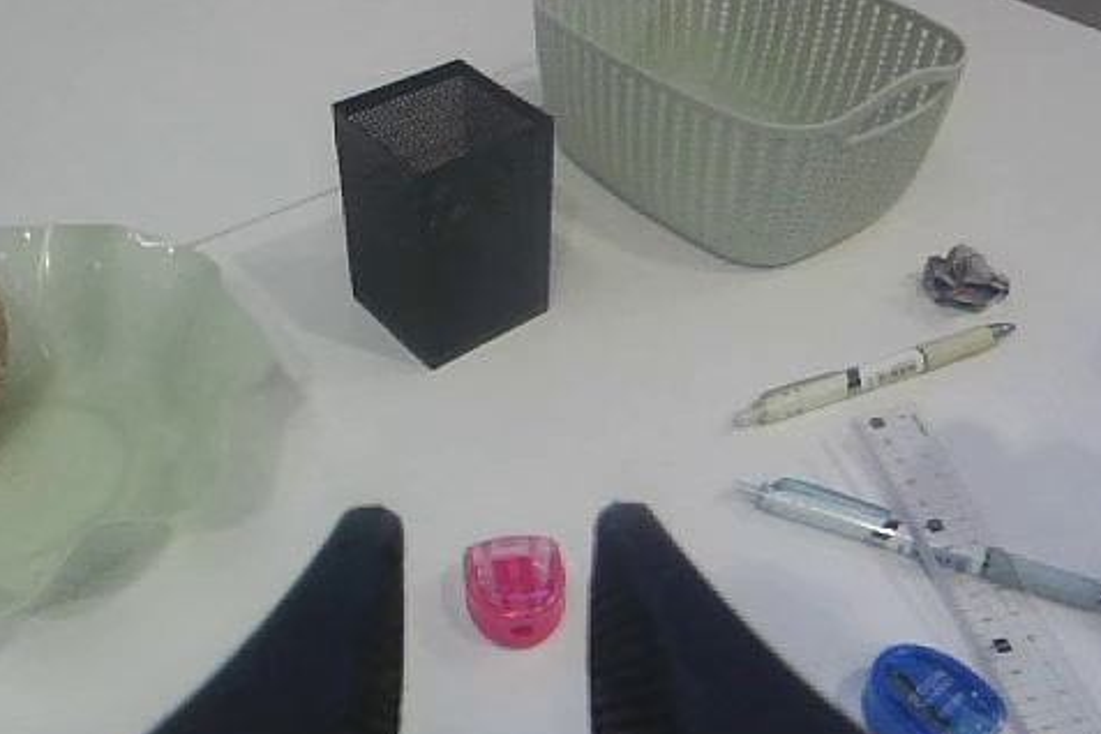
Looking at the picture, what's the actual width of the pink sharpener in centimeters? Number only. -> 3.6
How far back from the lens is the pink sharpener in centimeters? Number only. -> 40.9
